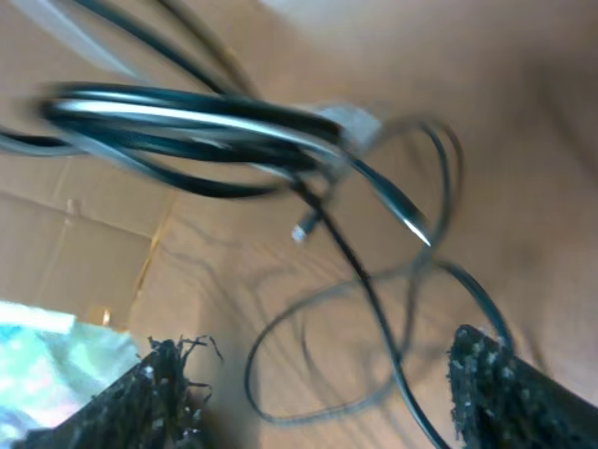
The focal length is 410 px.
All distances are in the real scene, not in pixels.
range point (399,69) to point (84,232)	73 centimetres
measured depth of point (84,232)	84 centimetres
direct distance point (207,373)–point (241,41)	71 centimetres
distance from camera to point (241,41)	90 centimetres
distance from camera to point (399,69)	38 centimetres
front-most of point (513,61), point (358,67)	point (513,61)
point (207,373) depth estimate	50 centimetres
